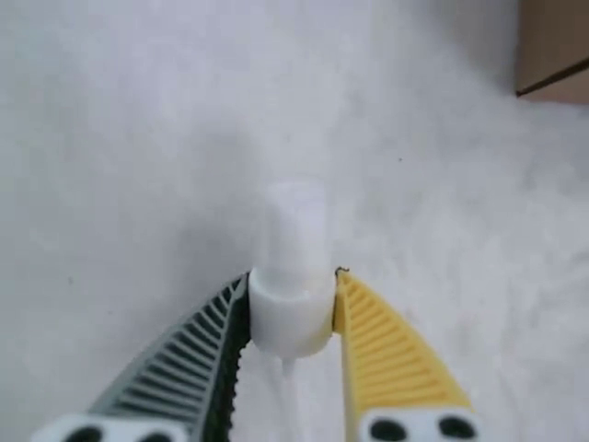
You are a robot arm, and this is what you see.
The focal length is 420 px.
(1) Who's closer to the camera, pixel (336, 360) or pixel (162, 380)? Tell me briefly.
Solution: It's pixel (162, 380).
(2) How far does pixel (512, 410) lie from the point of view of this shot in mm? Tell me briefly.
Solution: Around 147 mm.
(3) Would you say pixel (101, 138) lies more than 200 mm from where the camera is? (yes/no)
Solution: No
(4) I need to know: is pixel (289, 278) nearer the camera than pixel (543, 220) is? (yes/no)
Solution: Yes
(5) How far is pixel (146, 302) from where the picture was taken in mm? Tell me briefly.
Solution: That's 140 mm.
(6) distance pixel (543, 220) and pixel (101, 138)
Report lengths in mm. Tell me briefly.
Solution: I get 149 mm.
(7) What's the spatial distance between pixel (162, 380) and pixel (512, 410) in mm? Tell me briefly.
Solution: It's about 126 mm.
